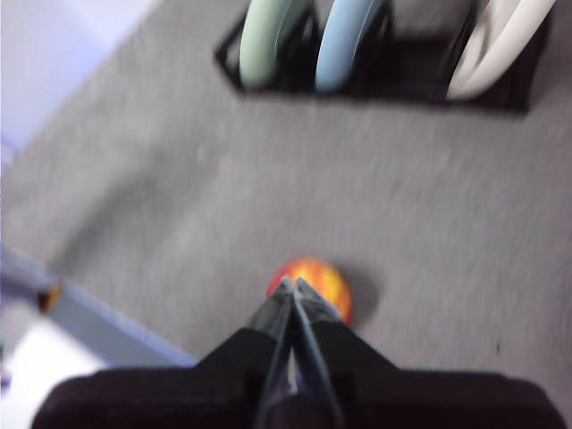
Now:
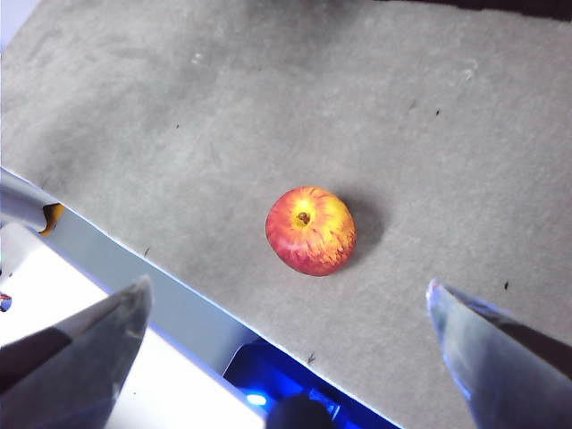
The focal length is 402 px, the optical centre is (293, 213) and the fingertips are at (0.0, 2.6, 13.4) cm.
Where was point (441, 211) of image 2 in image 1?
[430, 278]
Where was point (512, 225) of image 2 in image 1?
[496, 288]
